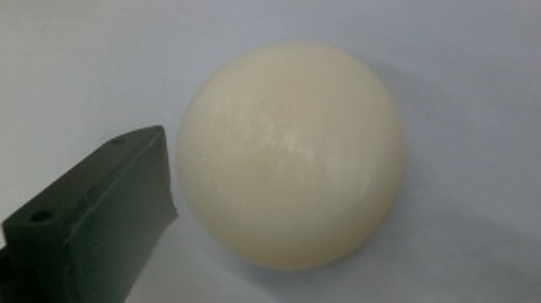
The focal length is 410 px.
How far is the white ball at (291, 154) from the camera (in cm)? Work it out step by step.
Real size ≈ 6.5 cm
Opposite edges: (291, 43), (291, 268)
Size in pixels = 268 - 43 = 225 px
Distance from the camera = focal length × real size / size in pixels = 410 × 6.5 / 225 = 11.8 cm
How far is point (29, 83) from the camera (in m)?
0.181
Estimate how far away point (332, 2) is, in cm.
17.7
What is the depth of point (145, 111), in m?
0.165
